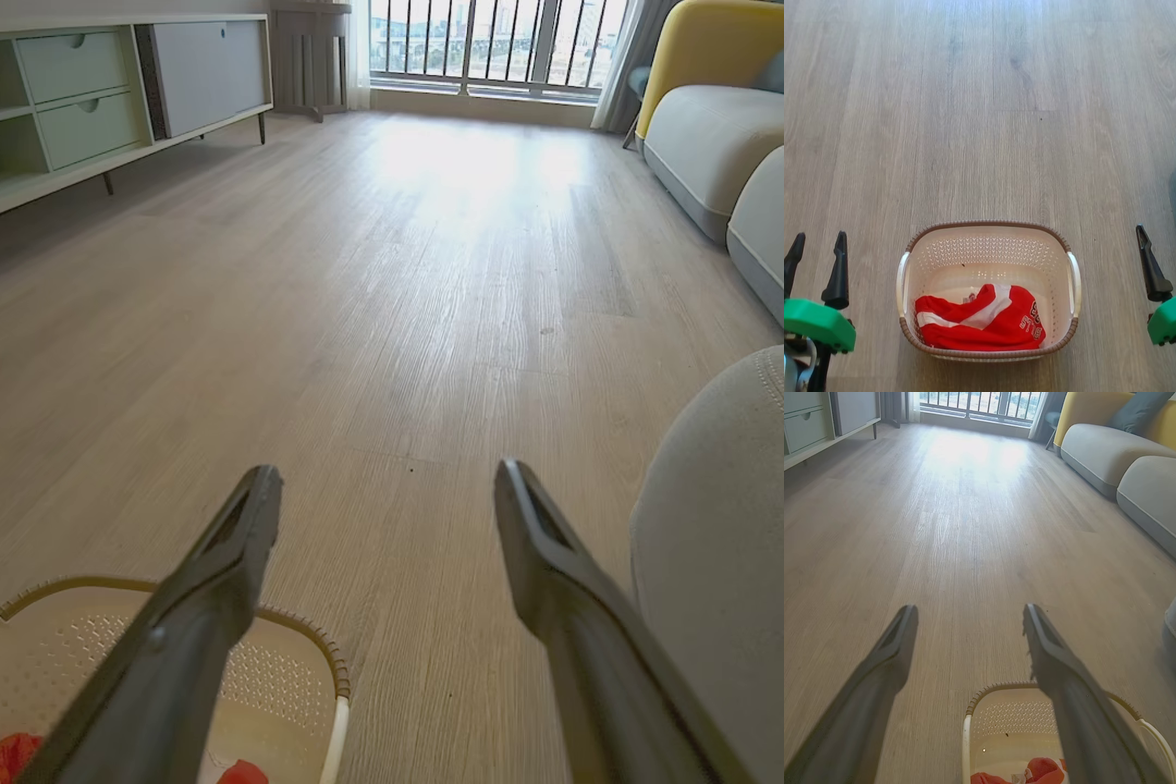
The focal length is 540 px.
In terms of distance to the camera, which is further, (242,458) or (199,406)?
(199,406)

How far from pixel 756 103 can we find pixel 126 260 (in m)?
1.98

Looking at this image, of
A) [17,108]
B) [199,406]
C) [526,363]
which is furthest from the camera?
[17,108]

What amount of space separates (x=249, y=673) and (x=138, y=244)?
1344mm

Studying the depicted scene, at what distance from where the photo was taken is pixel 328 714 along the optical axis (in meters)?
0.39

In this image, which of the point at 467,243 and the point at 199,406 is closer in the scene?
the point at 199,406

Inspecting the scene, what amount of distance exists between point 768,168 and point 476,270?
2.391 ft

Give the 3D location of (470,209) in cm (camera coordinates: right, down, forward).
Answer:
(26.2, -61.5, 181.5)

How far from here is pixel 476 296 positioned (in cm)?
128.5

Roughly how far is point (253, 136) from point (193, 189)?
915mm

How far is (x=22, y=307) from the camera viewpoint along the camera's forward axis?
1.16m

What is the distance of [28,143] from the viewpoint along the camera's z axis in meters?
1.27

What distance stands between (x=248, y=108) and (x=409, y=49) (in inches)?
66.54

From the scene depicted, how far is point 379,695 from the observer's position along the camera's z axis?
20.96 inches

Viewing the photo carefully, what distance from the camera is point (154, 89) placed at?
1.61 meters

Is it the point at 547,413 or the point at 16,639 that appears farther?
the point at 547,413

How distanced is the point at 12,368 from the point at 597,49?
367.3 centimetres

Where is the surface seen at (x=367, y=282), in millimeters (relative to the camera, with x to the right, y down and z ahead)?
(-60, -267, 1316)

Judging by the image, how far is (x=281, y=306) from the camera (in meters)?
1.20

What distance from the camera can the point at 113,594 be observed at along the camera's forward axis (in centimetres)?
43.1

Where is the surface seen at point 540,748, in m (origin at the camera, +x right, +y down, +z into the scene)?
(0.138, 0.332, 0.499)

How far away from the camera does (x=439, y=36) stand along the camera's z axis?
3.31 m

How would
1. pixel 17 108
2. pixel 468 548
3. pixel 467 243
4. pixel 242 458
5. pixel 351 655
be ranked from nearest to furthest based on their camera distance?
pixel 351 655 → pixel 468 548 → pixel 242 458 → pixel 17 108 → pixel 467 243
